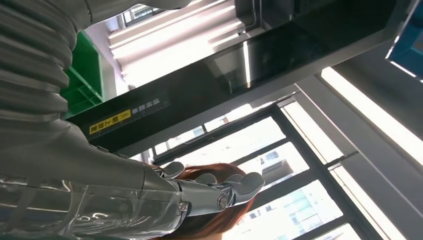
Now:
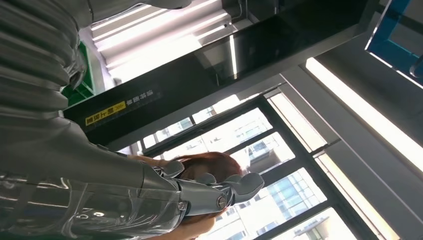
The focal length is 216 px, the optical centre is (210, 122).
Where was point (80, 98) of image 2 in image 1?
[88, 105]
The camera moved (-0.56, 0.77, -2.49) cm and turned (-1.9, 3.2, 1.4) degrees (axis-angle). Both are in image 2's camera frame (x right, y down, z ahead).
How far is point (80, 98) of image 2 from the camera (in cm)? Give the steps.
Match in image 1: (88, 105)
Lens distortion: small
Without the rotation = (88, 105) rotated by (1.9, -3.2, -1.4) degrees = (71, 100)
Parallax in x = 71 − 80 = -9 px, too small to triangulate
Depth ≈ 64.8 cm
